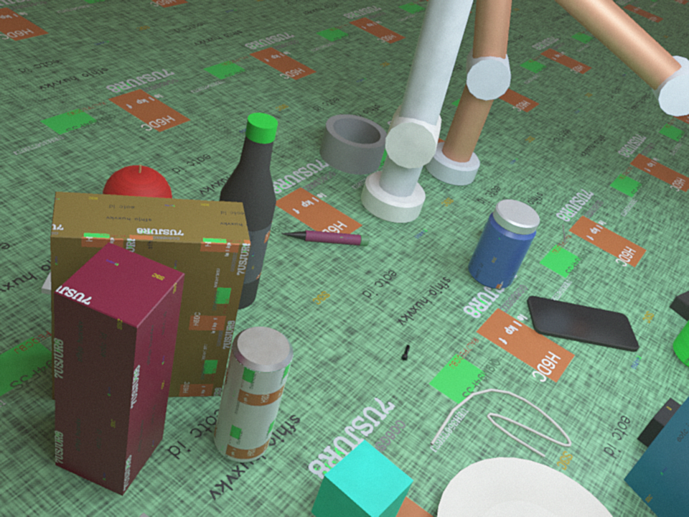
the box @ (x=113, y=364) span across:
98 millimetres
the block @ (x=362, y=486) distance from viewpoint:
645 millimetres
